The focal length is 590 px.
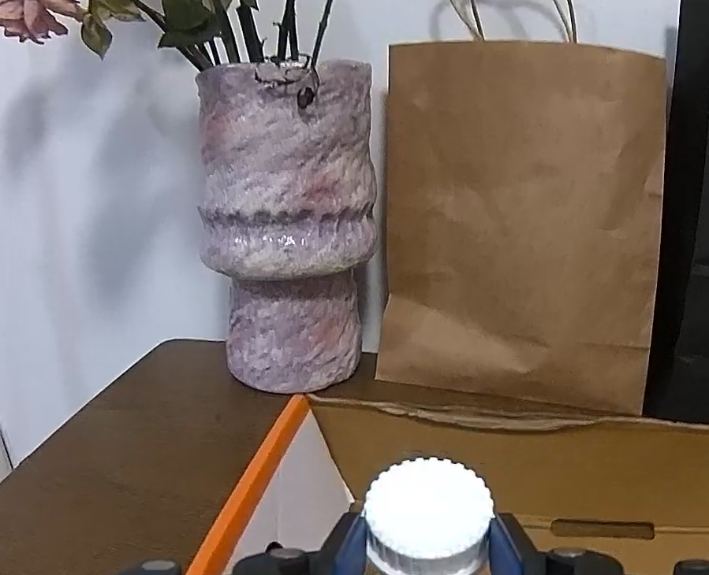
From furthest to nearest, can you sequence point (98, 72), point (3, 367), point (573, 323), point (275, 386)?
point (3, 367)
point (98, 72)
point (275, 386)
point (573, 323)

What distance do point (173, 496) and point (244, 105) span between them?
0.24m

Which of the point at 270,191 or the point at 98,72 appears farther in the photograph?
the point at 98,72

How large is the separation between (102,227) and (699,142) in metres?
0.54

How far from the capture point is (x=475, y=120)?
40.4 cm

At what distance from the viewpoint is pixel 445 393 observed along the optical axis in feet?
1.41

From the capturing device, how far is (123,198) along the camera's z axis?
0.56 meters

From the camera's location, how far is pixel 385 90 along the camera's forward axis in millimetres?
457

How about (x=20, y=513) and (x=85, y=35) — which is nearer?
(x=20, y=513)

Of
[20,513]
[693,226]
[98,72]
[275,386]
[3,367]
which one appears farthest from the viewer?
[3,367]

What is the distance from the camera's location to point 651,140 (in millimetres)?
369

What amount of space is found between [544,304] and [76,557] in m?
0.34

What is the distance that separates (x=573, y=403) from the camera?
0.40 meters

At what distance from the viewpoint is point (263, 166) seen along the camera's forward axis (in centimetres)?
37.3

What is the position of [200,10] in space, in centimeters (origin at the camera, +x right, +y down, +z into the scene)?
(-11.0, -19.5, 37.0)

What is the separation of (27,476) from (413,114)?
371 mm

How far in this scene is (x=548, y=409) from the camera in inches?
15.70

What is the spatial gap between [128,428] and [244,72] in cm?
25.4

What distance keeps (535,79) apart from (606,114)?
0.180 feet

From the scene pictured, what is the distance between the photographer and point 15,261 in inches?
24.26

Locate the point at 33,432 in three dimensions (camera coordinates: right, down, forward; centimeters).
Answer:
(-44.0, 17.4, 69.5)

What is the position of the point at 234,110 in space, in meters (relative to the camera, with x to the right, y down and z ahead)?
(-0.079, -0.116, 0.367)

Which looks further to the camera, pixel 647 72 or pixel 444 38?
pixel 444 38
